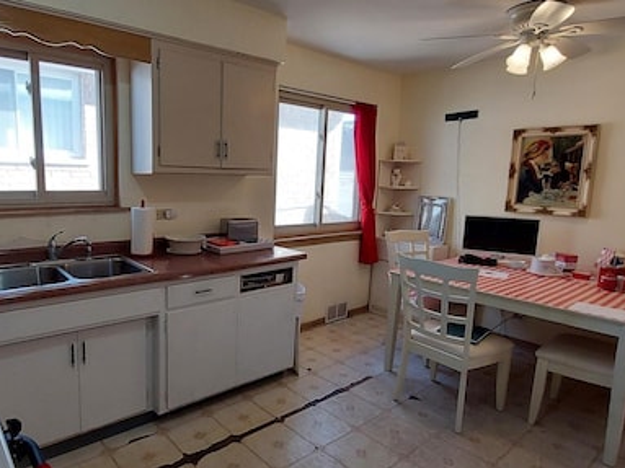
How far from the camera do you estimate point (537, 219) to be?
363cm

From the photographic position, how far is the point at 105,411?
1939mm

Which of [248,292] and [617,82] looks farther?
[617,82]

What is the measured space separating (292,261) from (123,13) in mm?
1675

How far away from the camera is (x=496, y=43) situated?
340 cm

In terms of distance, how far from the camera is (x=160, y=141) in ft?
7.49

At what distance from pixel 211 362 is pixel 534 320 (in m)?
2.73

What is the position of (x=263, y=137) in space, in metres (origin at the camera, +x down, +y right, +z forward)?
(-0.64, -0.35, 2.85)

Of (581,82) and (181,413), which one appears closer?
(181,413)

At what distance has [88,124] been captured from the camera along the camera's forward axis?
229 cm

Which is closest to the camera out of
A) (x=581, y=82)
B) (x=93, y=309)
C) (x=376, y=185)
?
(x=93, y=309)

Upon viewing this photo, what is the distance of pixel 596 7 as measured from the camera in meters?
2.71

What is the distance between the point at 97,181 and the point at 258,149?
105 cm

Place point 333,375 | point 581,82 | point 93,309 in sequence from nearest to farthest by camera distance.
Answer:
point 93,309 → point 333,375 → point 581,82

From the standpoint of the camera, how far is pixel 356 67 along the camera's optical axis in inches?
155

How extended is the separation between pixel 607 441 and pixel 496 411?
0.51 m

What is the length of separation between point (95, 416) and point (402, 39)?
10.3 feet

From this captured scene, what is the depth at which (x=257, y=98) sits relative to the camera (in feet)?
9.05

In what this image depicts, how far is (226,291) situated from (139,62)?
4.50ft

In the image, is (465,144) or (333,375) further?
(465,144)

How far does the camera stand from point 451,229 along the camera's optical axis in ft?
13.8

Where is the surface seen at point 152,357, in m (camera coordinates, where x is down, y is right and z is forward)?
(0.64, -0.83, 2.10)

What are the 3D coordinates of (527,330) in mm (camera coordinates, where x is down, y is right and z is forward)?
(782, 1690, 3853)
